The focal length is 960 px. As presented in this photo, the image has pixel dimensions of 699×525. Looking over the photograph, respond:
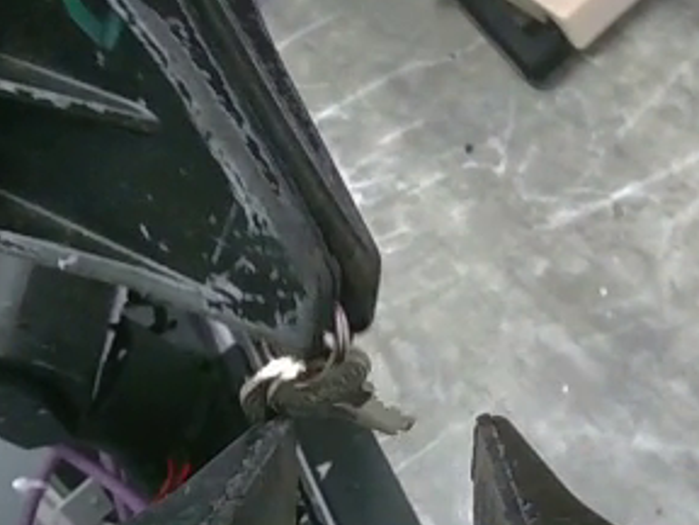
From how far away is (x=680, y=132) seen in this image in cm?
40.8

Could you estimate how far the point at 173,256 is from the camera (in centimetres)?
13.9

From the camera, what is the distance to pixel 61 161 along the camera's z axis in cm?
14.8

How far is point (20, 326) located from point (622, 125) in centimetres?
27.0

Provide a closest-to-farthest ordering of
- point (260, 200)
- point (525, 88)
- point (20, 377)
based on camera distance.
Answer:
point (260, 200) < point (20, 377) < point (525, 88)

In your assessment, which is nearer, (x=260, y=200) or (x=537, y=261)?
(x=260, y=200)

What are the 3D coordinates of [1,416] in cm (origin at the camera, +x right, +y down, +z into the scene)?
(-14.2, 6.4, 39.7)

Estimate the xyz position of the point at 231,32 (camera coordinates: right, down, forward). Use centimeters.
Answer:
(-1.6, -3.1, 13.4)

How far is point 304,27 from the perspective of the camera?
61.2 cm

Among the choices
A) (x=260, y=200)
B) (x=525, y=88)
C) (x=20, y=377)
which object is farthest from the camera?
(x=525, y=88)

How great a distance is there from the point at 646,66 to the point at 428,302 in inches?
5.84

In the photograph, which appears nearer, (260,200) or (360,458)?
(260,200)

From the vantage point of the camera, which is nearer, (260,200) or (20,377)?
(260,200)

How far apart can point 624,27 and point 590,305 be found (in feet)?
0.49

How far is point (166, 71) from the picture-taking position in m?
0.13

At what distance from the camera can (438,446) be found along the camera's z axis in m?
0.40

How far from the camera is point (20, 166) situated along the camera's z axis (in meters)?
0.15

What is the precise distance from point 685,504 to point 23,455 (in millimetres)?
381

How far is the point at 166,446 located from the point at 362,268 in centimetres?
34.9

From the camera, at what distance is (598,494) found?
0.35 m

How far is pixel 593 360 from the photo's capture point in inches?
14.89

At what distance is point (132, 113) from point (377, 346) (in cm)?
32.0

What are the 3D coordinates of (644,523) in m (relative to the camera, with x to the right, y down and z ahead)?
(0.107, 0.094, 0.333)
